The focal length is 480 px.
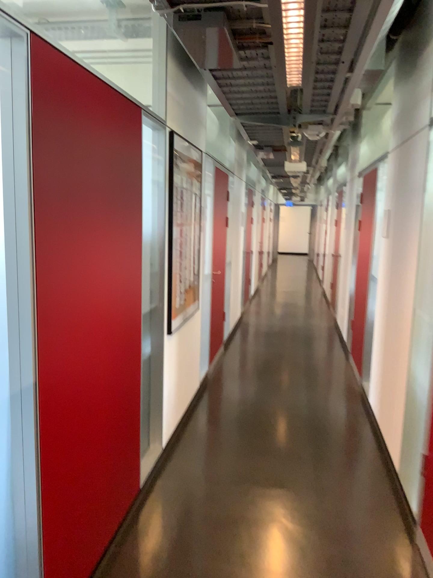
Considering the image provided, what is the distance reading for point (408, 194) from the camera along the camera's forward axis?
115 inches

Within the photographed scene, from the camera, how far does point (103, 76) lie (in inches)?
79.2

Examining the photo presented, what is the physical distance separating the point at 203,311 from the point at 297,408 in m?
1.24

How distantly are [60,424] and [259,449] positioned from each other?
1936 millimetres

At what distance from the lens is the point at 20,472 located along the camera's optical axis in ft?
5.29

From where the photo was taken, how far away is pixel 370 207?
4324 millimetres

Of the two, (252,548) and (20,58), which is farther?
(252,548)

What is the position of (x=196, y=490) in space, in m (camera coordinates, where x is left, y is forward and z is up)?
(0.11, 2.84, -1.22)

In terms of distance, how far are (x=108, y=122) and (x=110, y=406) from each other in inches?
51.1

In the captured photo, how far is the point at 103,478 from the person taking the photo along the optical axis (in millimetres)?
2232

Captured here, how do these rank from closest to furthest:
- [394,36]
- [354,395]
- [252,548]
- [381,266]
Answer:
[252,548] → [394,36] → [381,266] → [354,395]

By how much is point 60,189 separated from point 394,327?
2.25 m

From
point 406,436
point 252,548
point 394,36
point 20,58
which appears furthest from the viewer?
point 394,36

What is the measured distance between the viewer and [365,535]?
8.17ft

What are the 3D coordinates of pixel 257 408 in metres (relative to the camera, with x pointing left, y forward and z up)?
(-0.35, 4.07, -1.07)

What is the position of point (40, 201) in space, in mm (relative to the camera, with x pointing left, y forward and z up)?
(561, 1538, 261)

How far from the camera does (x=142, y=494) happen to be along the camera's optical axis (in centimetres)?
273

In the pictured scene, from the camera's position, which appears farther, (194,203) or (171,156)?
(194,203)

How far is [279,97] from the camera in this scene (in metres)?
2.78

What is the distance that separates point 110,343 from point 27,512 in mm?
802

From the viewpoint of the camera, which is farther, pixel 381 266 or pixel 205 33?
pixel 381 266

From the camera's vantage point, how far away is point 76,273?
5.93 feet

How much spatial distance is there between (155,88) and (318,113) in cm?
113
